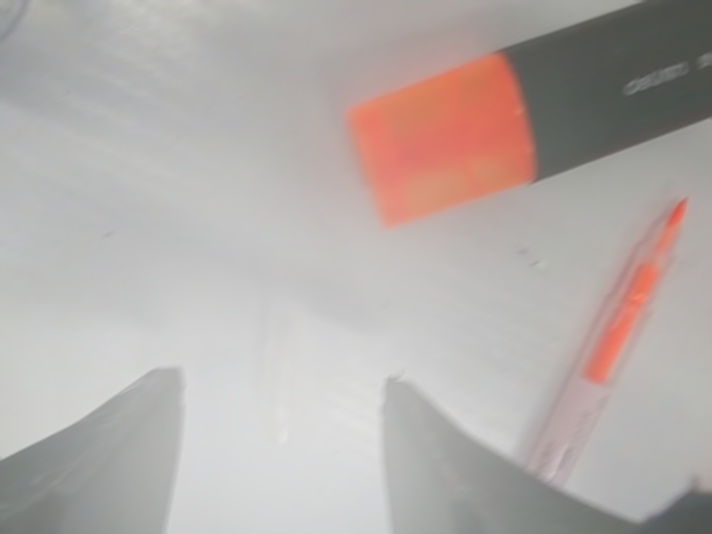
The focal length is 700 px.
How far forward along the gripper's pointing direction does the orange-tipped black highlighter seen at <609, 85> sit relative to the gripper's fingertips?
3.6 cm
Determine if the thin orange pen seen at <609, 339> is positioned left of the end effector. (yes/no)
no
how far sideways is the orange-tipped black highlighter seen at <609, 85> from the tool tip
right by 6.4 cm
